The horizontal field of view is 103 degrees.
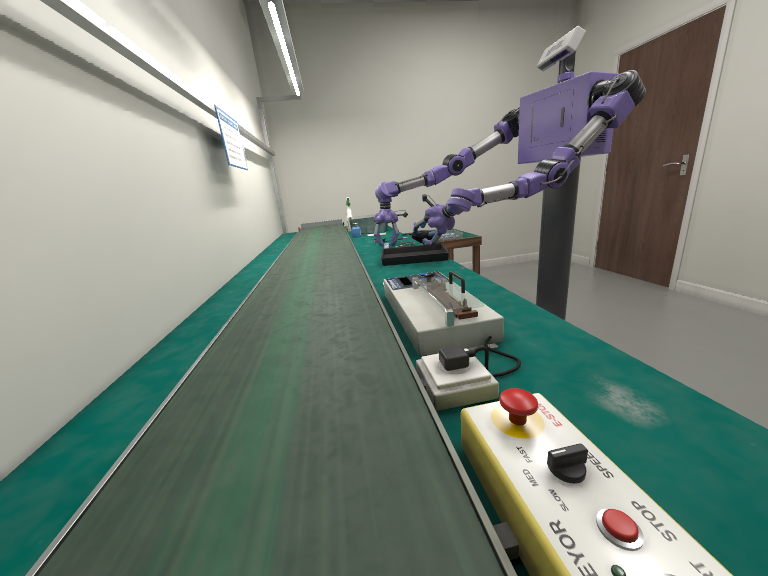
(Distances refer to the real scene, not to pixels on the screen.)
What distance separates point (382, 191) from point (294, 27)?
238.0 centimetres

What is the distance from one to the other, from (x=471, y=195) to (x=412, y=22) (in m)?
2.854

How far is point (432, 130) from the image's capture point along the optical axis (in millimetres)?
3246

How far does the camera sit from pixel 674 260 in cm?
255.4

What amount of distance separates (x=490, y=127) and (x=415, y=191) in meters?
1.063

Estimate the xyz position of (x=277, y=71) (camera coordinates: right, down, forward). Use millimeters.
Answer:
(-998, -2029, 2860)

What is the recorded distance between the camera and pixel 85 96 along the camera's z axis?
2.152 feet

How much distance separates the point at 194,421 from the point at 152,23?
128.8 centimetres

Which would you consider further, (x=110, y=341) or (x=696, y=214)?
(x=696, y=214)

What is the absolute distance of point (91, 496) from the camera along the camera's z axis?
0.329 meters

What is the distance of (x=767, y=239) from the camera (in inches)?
78.51

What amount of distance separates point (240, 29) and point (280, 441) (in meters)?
3.109

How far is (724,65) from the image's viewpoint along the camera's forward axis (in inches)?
81.79

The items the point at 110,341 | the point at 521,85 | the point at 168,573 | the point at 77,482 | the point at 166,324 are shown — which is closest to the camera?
the point at 168,573

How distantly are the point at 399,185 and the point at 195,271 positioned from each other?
3.394 ft

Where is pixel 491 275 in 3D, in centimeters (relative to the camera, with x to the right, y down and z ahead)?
(122.6, -14.3, 347.9)

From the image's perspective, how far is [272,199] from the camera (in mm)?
2647

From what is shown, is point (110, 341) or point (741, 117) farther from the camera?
point (741, 117)

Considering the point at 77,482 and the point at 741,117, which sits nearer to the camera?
the point at 77,482

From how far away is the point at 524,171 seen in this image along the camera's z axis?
11.647 feet

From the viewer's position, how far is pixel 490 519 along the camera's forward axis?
11.66 inches

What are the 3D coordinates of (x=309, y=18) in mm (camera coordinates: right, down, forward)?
(-680, -2460, 2785)

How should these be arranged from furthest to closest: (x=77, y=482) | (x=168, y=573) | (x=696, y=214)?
(x=696, y=214) → (x=77, y=482) → (x=168, y=573)
